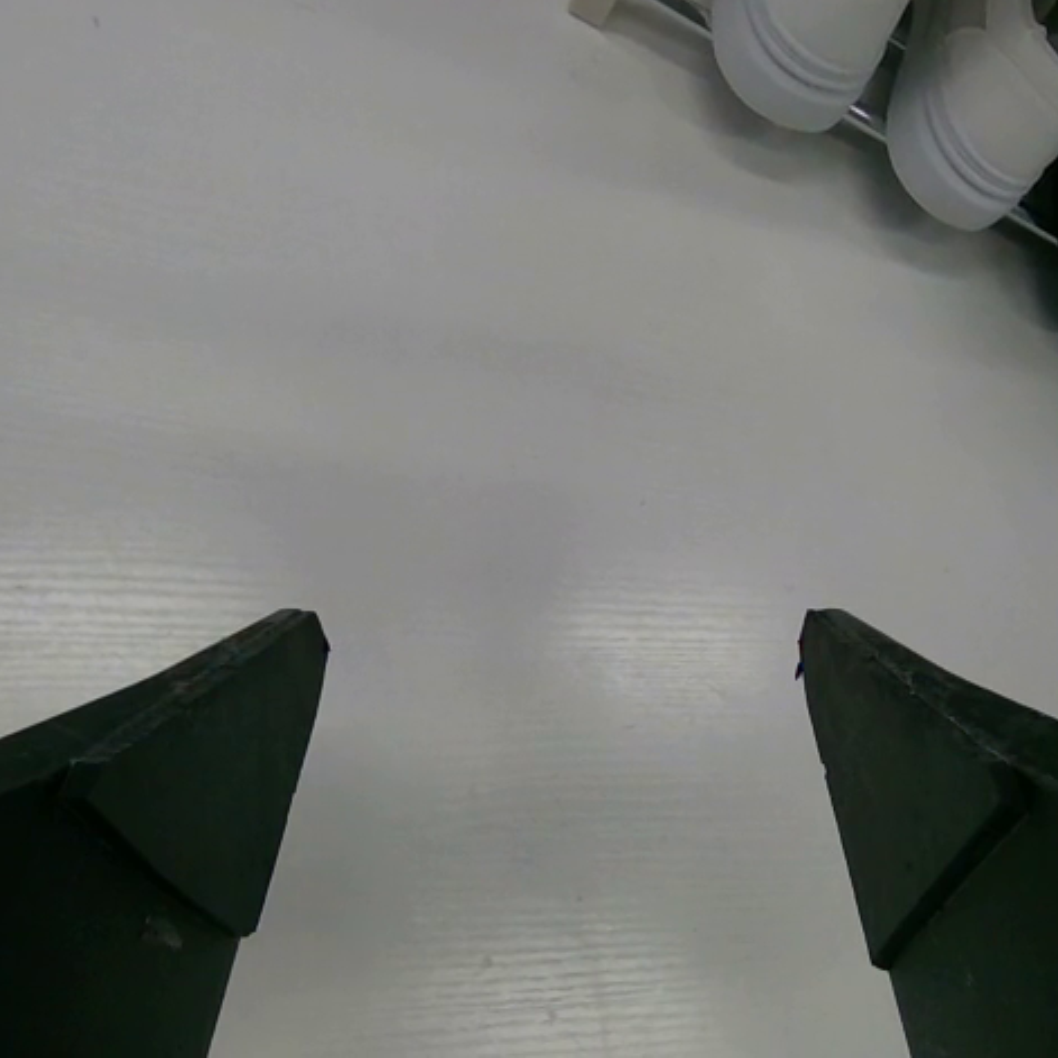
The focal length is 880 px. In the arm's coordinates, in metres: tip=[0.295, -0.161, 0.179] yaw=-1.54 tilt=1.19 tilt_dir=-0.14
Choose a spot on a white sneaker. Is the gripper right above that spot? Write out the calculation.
White sneaker: at (1005, 75)
Where the gripper would land: (391, 700)
Offset right in the image ≈ 0.213 m
Offset up in the image ≈ 0.244 m
Image right, in the arm's axes = (cos(yaw), sin(yaw)) = (cos(-1.54), sin(-1.54)) = (0.031, -1.000)
Image up, in the arm's axes = (-sin(yaw), cos(yaw)) = (1.000, 0.031)
Move = offset right * image right + offset up * image up = 0.213 * (0.031, -1.000) + 0.244 * (1.000, 0.031) = (0.251, -0.205) m
New position = tip + move = (0.295, -0.161) + (0.251, -0.205) = (0.546, -0.366) m
Distance to move = sqrt(0.251^2 + (-0.205)^2) = 0.324 m
Lined up (within 0.02 m)? 0.324 >= 0.02, so no
